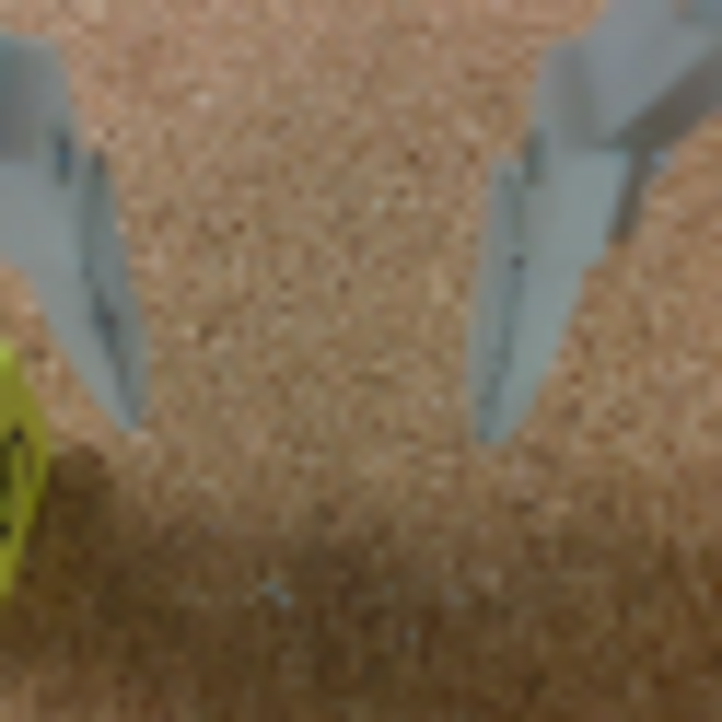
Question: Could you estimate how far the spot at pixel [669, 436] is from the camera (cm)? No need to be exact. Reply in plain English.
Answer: The range from the camera to the spot at pixel [669, 436] is 24 cm.

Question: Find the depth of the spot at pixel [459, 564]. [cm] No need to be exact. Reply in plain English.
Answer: From the lens, the spot at pixel [459, 564] is about 22 cm away.

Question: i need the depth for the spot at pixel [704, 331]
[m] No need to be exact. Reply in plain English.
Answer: From where the picture was taken, the spot at pixel [704, 331] is about 0.25 m away.

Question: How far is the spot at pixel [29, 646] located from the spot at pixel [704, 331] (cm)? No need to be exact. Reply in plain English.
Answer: The distance of the spot at pixel [29, 646] from the spot at pixel [704, 331] is about 15 cm.

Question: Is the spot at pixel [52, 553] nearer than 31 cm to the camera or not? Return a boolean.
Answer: True

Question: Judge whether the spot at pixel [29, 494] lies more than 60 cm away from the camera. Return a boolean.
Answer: False

